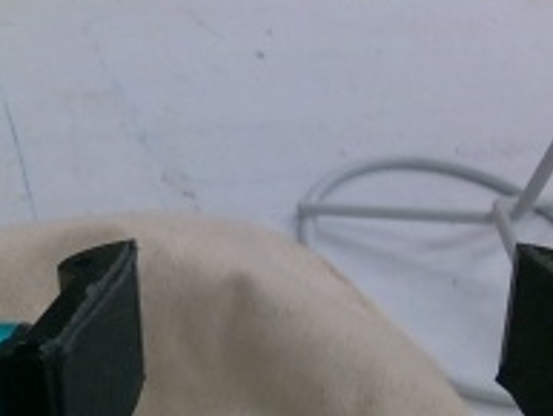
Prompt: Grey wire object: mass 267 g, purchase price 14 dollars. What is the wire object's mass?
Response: The wire object's mass is 267 g.

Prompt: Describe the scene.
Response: A beige, soft-looking piece of fabric lies in the foreground on a scuffed whitish surface. Behind it on the right is a grey wire object with a ring and crossing rods. Two dark gripper fingers show at the lower left and right edges.

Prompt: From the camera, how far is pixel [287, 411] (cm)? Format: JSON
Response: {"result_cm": 13.9}

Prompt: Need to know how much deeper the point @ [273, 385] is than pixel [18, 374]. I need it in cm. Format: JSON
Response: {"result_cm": 7.6}

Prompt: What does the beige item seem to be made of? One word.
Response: Fabric

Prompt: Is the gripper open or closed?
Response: The gripper is open, with its fingers wide apart.

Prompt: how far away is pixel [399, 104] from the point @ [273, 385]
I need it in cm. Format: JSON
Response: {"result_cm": 24.5}

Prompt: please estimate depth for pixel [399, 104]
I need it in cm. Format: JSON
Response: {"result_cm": 35.5}

